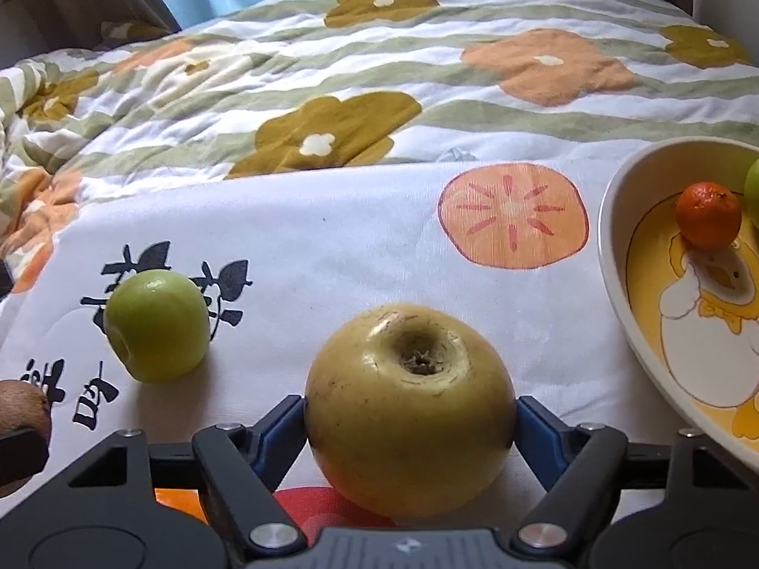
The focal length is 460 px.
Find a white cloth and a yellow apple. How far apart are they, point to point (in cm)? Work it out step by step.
White cloth: pixel (339, 237), depth ≈ 24.0 cm
Yellow apple: pixel (410, 401), depth ≈ 10.7 cm
Offset in the image plane ≈ 6.6 cm
Depth offset = 24.0 - 10.7 = 13.3 cm
Distance = sqrt(offset in the image plane^2 + depth offset^2) = sqrt(6.6^2 + 13.3^2) = 14.8 cm
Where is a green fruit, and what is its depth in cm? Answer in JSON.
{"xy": [157, 326], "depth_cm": 17.6}
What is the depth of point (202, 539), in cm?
5.3
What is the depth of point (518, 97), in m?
0.60
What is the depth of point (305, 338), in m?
0.21
